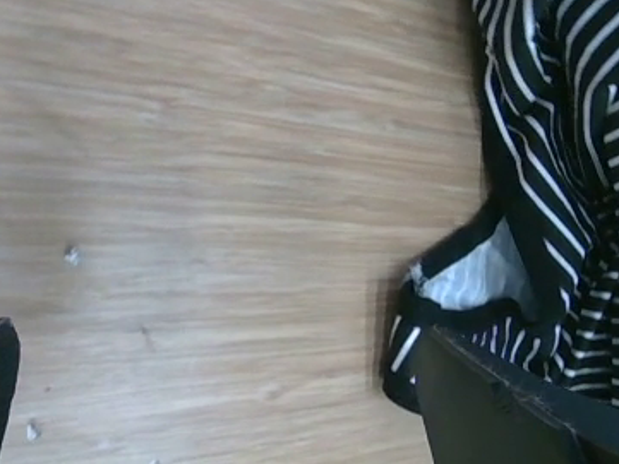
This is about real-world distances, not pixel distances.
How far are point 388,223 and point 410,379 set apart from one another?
0.064m

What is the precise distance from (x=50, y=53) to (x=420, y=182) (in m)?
0.162

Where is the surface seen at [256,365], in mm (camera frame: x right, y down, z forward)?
(-20, 49, 247)

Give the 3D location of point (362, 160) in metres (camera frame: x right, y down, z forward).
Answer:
(0.021, -0.029, 0.274)

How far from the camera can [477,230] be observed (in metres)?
0.313

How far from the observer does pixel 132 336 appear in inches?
8.49

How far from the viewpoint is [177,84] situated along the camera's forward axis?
22.2 cm

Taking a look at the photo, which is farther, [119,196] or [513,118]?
[513,118]

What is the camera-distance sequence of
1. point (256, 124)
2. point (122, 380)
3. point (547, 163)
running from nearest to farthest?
point (122, 380) → point (256, 124) → point (547, 163)

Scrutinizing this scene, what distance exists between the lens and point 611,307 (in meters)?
0.306

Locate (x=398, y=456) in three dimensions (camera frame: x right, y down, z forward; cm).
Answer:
(3.8, 9.8, 29.5)

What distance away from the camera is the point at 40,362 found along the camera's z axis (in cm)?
19.7

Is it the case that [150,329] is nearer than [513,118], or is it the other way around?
[150,329]

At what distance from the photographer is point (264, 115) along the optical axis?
0.244m

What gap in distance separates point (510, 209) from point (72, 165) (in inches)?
7.67

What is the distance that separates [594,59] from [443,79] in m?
0.059

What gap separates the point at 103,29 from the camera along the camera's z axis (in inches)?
8.07

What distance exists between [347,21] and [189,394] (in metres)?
0.153

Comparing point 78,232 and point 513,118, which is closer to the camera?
point 78,232

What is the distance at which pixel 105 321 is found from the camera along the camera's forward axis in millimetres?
210

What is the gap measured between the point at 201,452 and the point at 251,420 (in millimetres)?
23

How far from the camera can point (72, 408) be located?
8.03 inches

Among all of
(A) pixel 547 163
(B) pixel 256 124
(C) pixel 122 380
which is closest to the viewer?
(C) pixel 122 380
